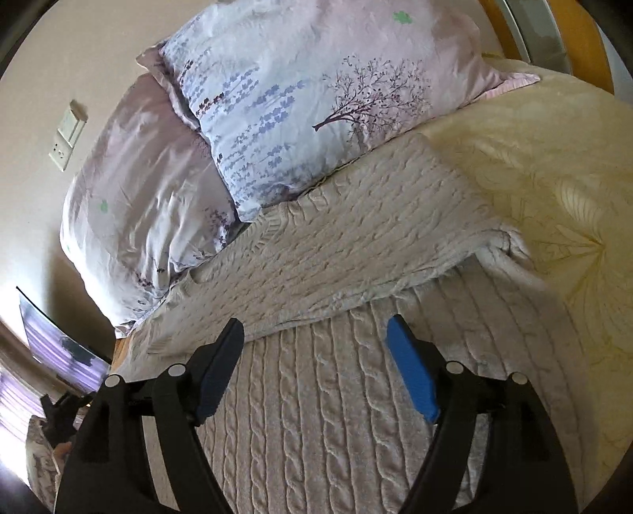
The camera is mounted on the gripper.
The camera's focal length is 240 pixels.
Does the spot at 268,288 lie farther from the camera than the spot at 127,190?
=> No
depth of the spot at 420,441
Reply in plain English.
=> The depth at the spot at 420,441 is 7.5 centimeters.
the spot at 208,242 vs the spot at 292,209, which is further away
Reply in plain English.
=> Between the spot at 292,209 and the spot at 208,242, the one that lies farther from the camera is the spot at 208,242.
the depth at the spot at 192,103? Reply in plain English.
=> The spot at 192,103 has a depth from the camera of 26.7 centimeters.
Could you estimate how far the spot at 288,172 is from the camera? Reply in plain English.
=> The distance from the camera to the spot at 288,172 is 26.6 centimeters.
